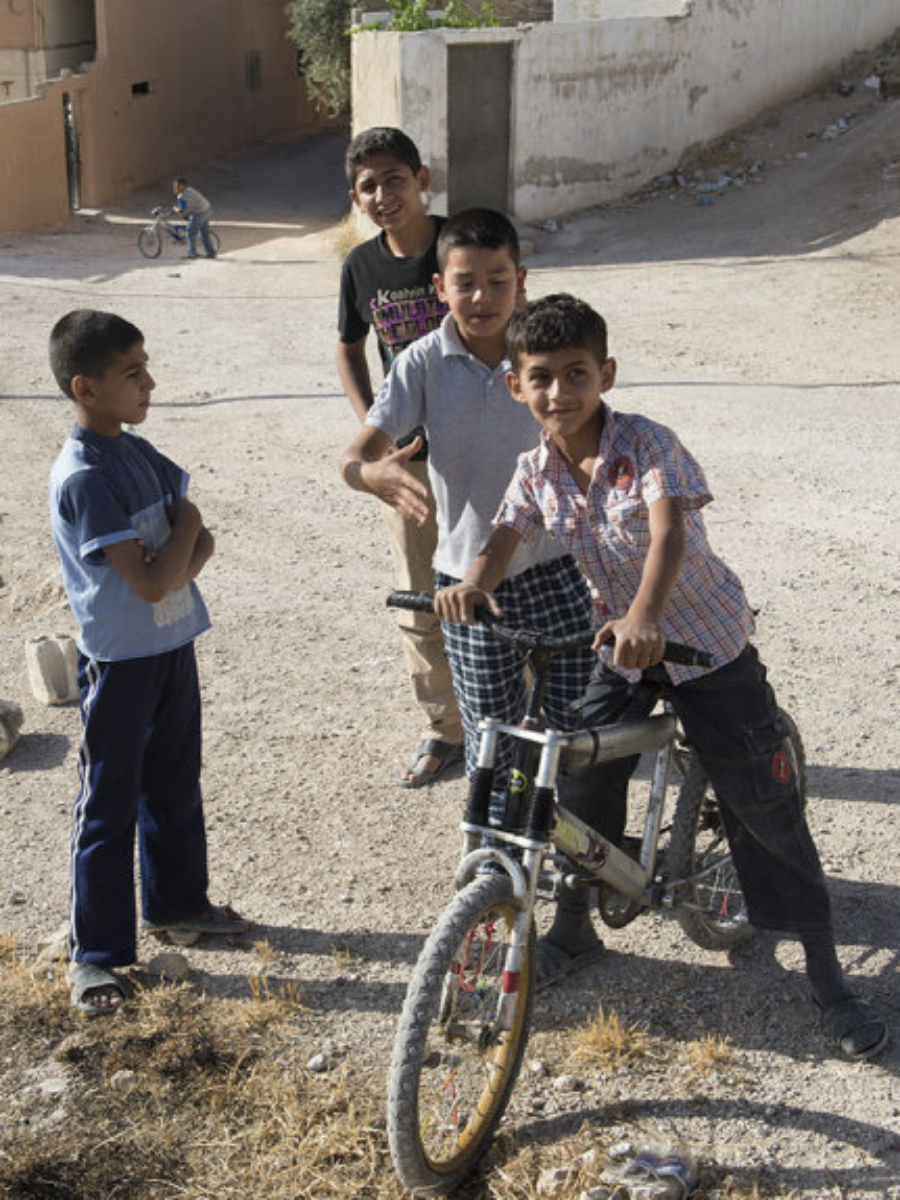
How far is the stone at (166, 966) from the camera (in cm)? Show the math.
Edge pixels: (143, 969), (193, 969)
True size ≈ 12.7 cm
Size in the image = 193 - 143 = 50 px
Focal length ≈ 1440 px
Depth = focal length * true size / size in the image = 1440 * 12.7 / 50 = 365.8 cm
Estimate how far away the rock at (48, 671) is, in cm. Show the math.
Edge pixels: (51, 635), (51, 707)
True size ≈ 26.5 cm
Size in the image = 707 - 635 = 72 px
Depth = focal length * true size / size in the image = 1440 * 26.5 / 72 = 530.0 cm
